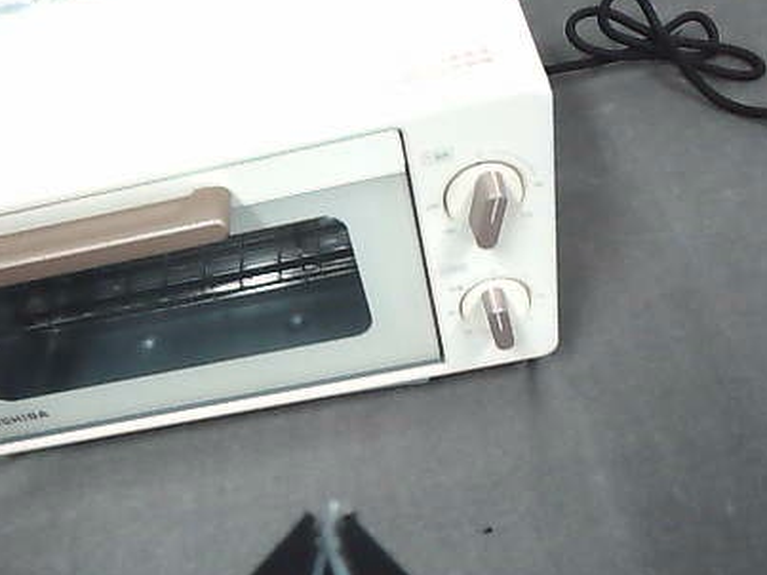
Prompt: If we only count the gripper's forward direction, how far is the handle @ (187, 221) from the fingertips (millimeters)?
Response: Around 247 mm.

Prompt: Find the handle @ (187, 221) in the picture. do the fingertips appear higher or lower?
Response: Lower.

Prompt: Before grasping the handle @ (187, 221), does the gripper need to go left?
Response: Yes.

